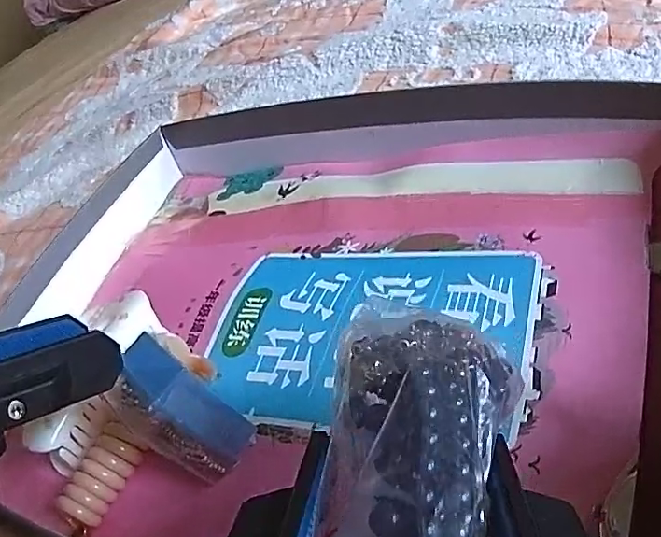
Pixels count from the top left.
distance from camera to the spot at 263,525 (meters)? About 0.086 m.
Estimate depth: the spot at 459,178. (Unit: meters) The spot at 459,178 sits about 0.255 m away.
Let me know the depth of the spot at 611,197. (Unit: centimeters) About 21.7 cm.
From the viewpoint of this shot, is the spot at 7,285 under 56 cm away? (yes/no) yes
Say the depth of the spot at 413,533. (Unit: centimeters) I'd say 8.7 cm.
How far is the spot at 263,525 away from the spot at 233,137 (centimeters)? Estimated: 26.0 cm.
